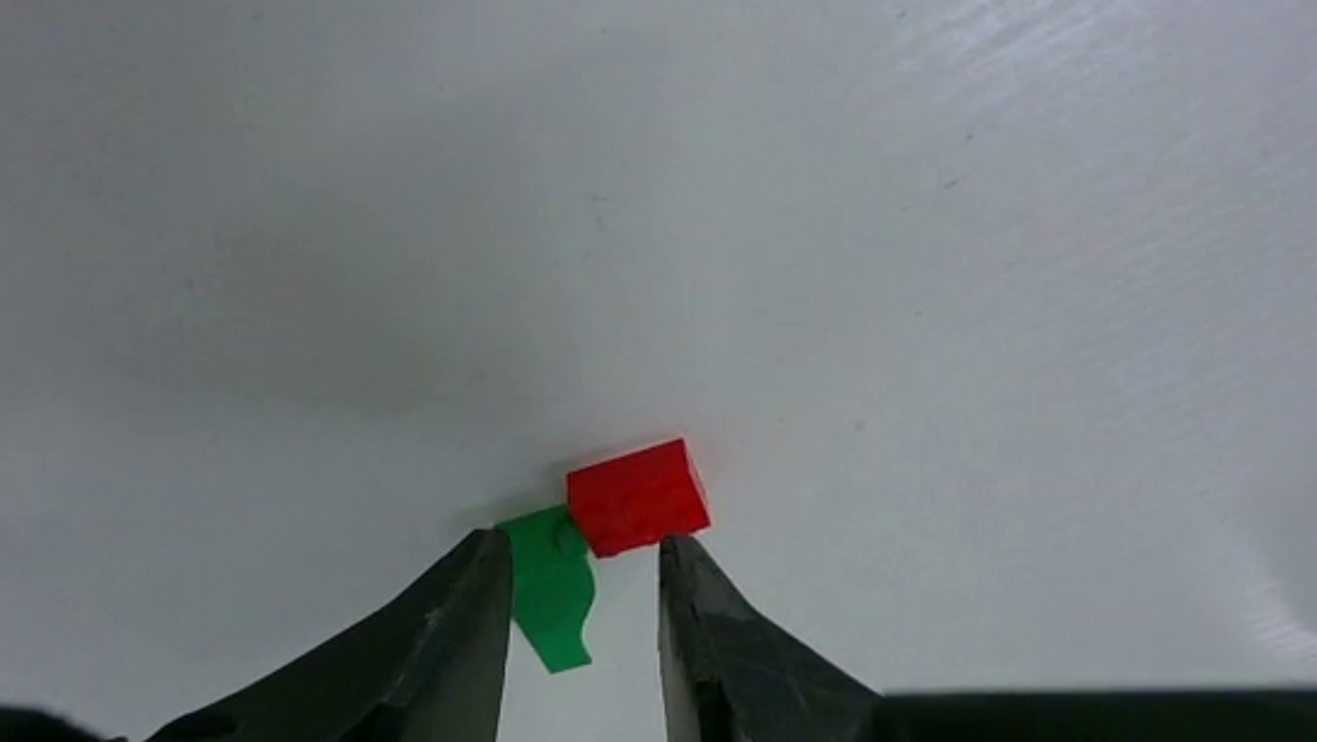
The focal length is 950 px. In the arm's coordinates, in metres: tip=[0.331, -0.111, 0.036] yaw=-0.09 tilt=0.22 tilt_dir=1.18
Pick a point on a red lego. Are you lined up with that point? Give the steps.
Red lego: pixel (636, 499)
Where the gripper would land: (574, 420)
Error right in the image ≈ 0.011 m
Error up in the image ≈ -0.013 m
Image right, in the arm's axes = (cos(yaw), sin(yaw)) = (cos(-0.09), sin(-0.09)) = (0.996, -0.090)
Image up, in the arm's axes = (-sin(yaw), cos(yaw)) = (0.090, 0.996)
Move = error right * image right + error up * image up = 0.011 * (0.996, -0.090) + (-0.013) * (0.090, 0.996) = (0.010, -0.014) m
Target = tip + move = (0.331, -0.111) + (0.010, -0.014) = (0.341, -0.125) m
Length of the move = sqrt(0.010^2 + (-0.014)^2) = 0.017 m
Lined up (within 0.02 m)? 0.017 < 0.02, so yes
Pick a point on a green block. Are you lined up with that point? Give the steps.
Green block: pixel (554, 583)
Where the gripper would land: (574, 420)
Error right in the image ≈ -0.005 m
Error up in the image ≈ -0.033 m
Image right, in the arm's axes = (cos(yaw), sin(yaw)) = (cos(-0.09), sin(-0.09)) = (0.996, -0.090)
Image up, in the arm's axes = (-sin(yaw), cos(yaw)) = (0.090, 0.996)
Move = error right * image right + error up * image up = -0.005 * (0.996, -0.090) + (-0.033) * (0.090, 0.996) = (-0.008, -0.032) m
Target = tip + move = (0.331, -0.111) + (-0.008, -0.032) = (0.323, -0.143) m
Length of the move = sqrt((-0.008)^2 + (-0.032)^2) = 0.033 m
Lined up (within 0.02 m)? 0.033 >= 0.02, so no
